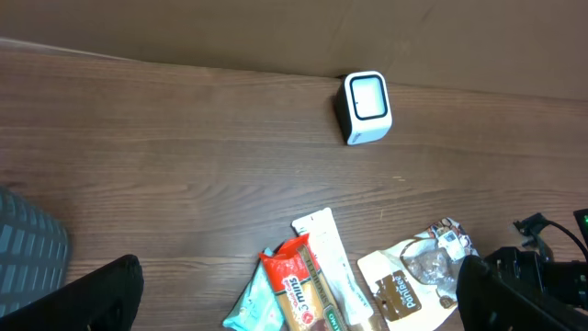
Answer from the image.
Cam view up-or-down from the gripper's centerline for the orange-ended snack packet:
Down.
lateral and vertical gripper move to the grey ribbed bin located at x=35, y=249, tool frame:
Left 31.4 centimetres, down 17.5 centimetres.
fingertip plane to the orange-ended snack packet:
24.7 centimetres.
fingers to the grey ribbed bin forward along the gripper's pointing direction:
20.4 centimetres.
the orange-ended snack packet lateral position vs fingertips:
Right 1.5 centimetres.
